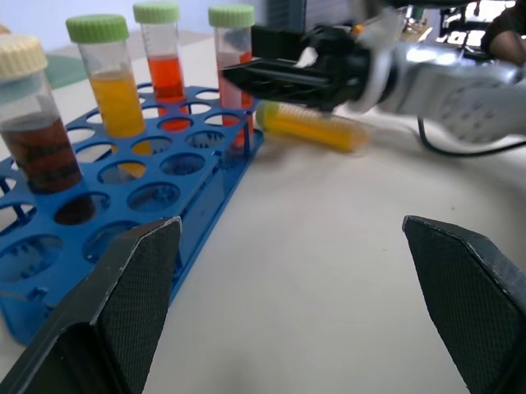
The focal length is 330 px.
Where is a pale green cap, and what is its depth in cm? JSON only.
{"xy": [223, 16], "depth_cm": 22.6}
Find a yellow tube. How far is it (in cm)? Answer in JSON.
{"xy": [343, 135], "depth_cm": 30.2}
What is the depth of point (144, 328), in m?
0.07
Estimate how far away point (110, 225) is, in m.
0.16
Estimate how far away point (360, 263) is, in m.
0.20
